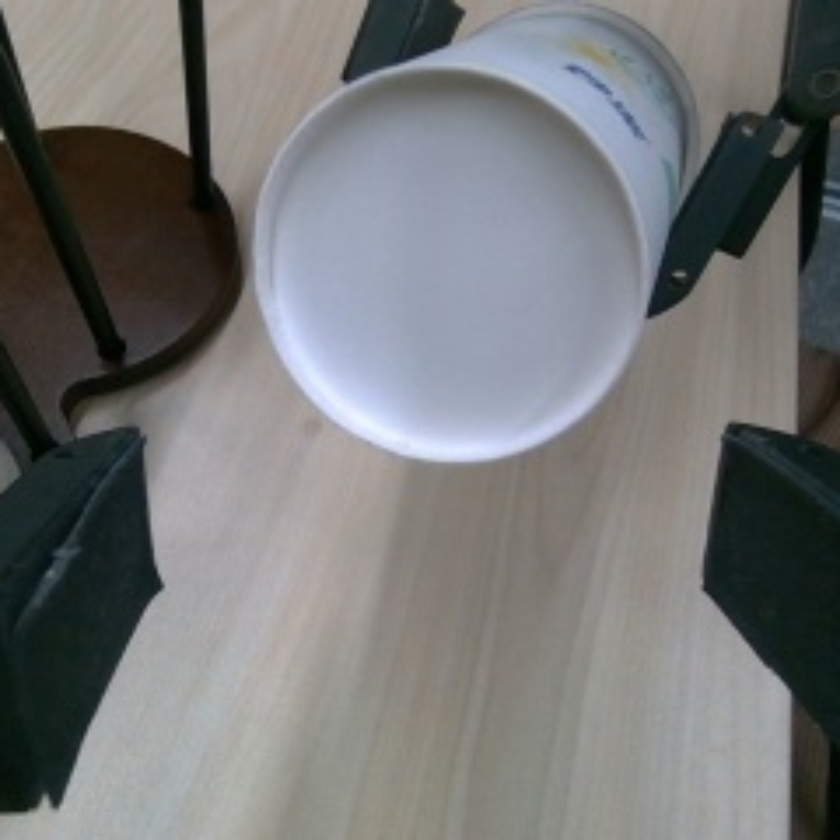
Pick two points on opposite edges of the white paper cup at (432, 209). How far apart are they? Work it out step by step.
True span ≈ 5.0 cm
Endpoints: (279, 161), (653, 280)
Apparent span = √((653 − 279)² + (280 − 161)²) = 392 px
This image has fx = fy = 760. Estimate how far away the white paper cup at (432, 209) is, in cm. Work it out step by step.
Distance from the camera = focal length × true span ÷ apparent span = 760 × 5.0 ÷ 392 = 9.7 cm
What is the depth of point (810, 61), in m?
0.121
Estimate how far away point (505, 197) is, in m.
0.096
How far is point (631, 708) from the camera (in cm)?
20.0
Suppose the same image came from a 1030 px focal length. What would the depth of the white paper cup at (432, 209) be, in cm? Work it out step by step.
Distance from the camera = focal length × true span ÷ apparent span = 1030 × 5.0 ÷ 392 = 13.1 cm
